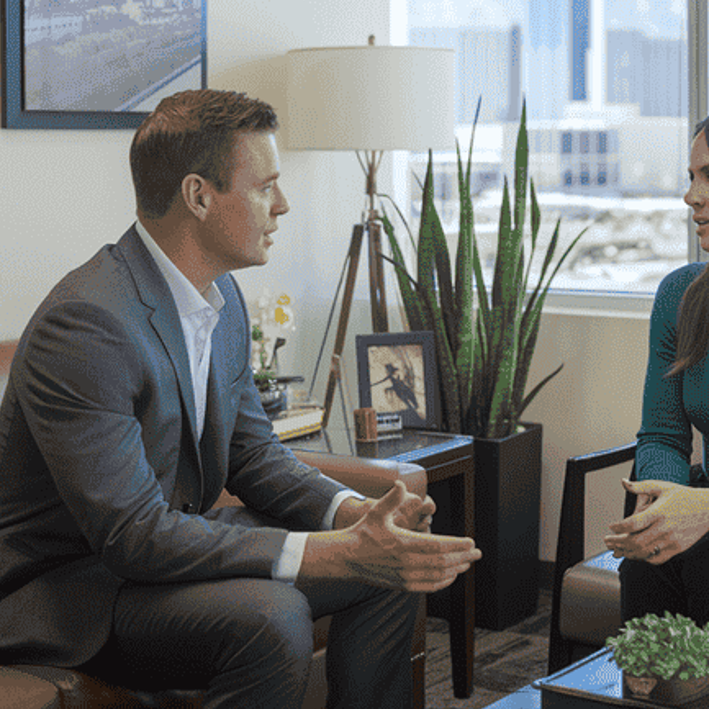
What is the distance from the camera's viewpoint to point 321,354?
4.26 meters

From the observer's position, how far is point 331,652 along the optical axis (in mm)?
2528

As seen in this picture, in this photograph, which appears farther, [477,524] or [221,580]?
[477,524]

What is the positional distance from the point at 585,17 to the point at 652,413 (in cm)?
184

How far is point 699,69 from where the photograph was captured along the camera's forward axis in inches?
156

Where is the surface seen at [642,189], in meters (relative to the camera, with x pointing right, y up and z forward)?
(0.86, 0.50, 4.14)

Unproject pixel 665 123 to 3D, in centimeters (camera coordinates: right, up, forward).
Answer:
(92, 68, 408)

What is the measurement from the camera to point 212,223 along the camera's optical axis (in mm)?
2442

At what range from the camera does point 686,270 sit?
2.83m

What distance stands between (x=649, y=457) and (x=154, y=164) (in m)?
1.11

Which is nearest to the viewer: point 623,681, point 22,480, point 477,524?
point 623,681

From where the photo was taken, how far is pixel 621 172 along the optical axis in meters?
4.18

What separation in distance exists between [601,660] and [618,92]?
7.95 ft

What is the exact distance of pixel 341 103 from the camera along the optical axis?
3653 millimetres

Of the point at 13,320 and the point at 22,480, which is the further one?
the point at 13,320

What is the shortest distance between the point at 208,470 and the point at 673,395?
0.93 m

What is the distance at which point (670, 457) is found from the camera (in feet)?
8.97

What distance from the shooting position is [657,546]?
7.58ft

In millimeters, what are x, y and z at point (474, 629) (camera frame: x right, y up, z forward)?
(307, -702, 3624)

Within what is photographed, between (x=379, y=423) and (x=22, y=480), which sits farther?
(x=379, y=423)

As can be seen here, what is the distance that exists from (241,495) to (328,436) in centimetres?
74

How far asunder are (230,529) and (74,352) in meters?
0.38

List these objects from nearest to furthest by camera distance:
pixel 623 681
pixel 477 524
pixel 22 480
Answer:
pixel 623 681 → pixel 22 480 → pixel 477 524
